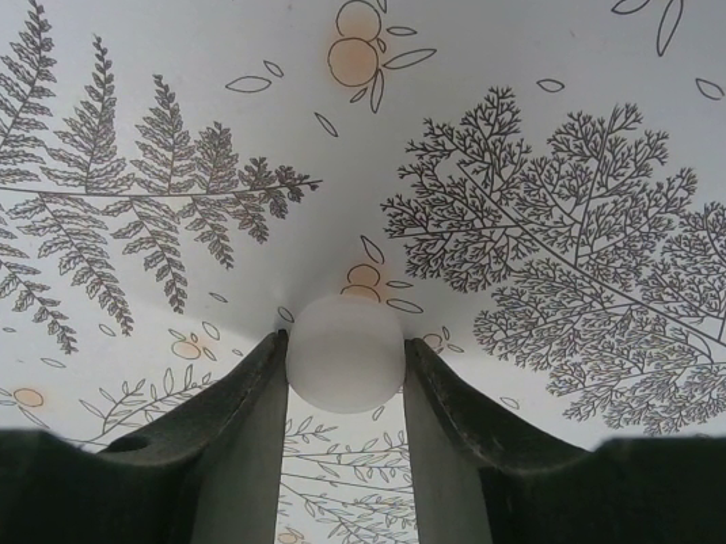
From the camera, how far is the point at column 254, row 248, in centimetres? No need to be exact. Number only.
13

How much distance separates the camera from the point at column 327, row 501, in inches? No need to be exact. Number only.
8

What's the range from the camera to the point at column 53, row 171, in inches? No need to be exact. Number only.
5

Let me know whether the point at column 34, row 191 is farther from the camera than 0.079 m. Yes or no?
yes

